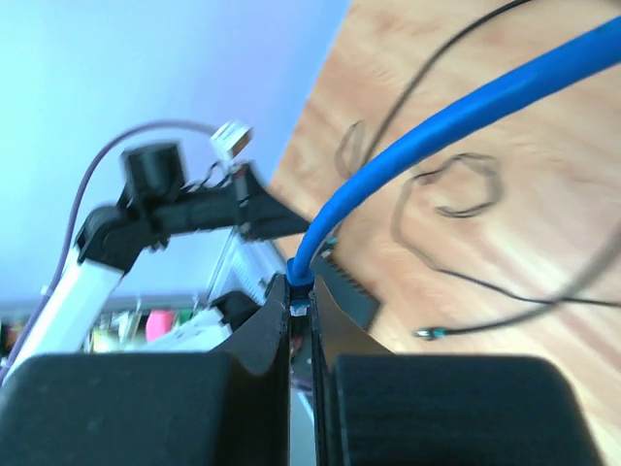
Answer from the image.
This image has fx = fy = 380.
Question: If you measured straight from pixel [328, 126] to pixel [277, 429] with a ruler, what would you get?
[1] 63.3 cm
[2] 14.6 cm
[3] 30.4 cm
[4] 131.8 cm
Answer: [1]

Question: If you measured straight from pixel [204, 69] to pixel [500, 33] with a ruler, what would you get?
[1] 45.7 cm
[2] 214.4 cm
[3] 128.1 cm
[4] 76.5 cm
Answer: [1]

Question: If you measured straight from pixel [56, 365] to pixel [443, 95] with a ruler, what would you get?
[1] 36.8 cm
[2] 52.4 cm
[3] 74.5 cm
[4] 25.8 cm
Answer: [2]

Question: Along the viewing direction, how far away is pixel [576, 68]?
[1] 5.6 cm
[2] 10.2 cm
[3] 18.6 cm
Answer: [1]

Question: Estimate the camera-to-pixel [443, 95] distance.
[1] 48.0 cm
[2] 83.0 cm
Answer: [1]

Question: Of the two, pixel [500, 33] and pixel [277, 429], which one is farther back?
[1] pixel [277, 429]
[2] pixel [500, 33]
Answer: [2]

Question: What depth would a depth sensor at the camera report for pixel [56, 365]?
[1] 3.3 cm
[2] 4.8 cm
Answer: [1]

